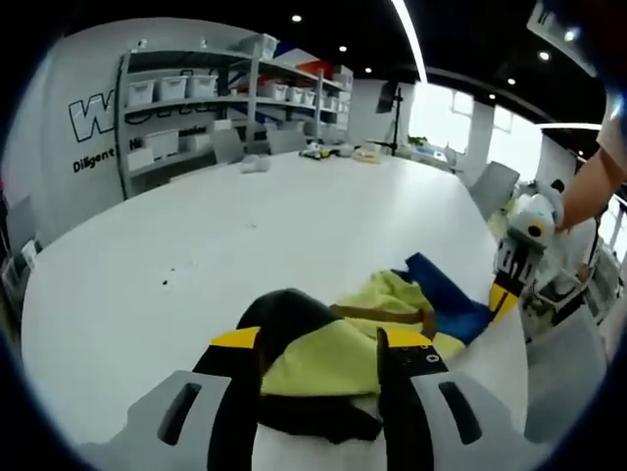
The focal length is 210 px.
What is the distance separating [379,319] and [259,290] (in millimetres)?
169

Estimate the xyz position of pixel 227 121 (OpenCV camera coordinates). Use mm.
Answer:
(-1002, -1268, 1917)

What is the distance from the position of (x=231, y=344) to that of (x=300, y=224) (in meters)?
0.391

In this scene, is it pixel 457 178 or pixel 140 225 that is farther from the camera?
pixel 457 178

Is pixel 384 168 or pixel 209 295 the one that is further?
pixel 384 168

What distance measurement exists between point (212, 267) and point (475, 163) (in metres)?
6.151

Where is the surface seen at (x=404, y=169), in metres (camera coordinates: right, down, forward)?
(0.555, -0.421, 1.208)

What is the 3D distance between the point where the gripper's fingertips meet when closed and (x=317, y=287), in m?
0.179

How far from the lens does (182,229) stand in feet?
1.325

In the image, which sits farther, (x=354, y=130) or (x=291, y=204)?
(x=354, y=130)

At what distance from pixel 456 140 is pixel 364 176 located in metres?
5.218

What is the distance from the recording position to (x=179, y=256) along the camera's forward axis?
0.325 metres

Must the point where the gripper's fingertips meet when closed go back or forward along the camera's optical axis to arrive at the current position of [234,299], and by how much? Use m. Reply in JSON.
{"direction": "forward", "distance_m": 0.139}

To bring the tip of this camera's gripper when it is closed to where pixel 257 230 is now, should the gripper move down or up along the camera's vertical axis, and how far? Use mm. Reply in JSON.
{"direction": "up", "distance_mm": 61}

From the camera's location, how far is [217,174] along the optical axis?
80.8 centimetres

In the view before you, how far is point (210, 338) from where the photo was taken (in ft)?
0.671

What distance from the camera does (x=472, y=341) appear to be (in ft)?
0.683

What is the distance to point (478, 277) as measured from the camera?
0.334 m

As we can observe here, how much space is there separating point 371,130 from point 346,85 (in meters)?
1.358

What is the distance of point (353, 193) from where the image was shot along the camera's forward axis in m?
0.676

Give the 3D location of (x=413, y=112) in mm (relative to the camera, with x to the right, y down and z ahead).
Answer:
(2558, -3252, 4400)

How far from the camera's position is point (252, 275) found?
310 millimetres

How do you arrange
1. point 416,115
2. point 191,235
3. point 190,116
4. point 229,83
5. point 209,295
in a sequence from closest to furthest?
point 209,295 < point 191,235 < point 190,116 < point 229,83 < point 416,115

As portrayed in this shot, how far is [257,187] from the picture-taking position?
659mm

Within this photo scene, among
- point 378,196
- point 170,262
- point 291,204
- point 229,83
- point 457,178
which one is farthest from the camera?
point 229,83

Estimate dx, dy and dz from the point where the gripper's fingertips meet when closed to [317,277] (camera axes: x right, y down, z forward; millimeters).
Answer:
(3, 15, 196)

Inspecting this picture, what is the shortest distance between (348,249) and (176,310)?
31.3 centimetres
